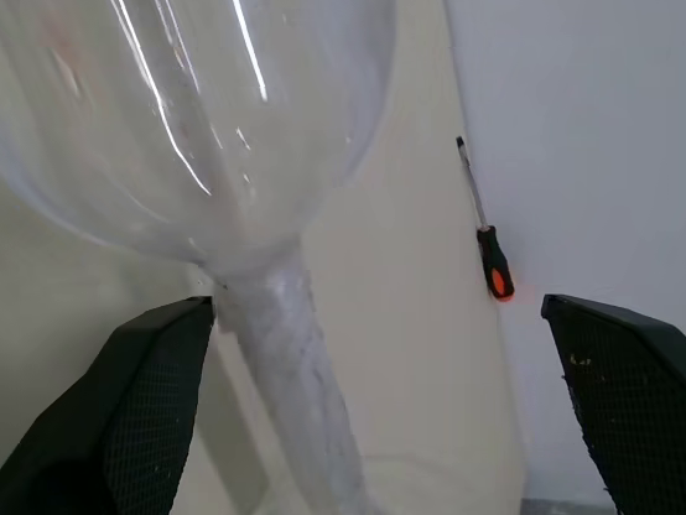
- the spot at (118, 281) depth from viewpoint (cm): 10
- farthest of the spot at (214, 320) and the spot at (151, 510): spot at (214, 320)
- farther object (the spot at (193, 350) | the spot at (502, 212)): spot at (502, 212)
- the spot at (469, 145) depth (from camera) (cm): 53
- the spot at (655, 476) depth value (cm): 7
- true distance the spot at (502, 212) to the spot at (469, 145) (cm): 9
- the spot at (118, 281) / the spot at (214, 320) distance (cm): 2
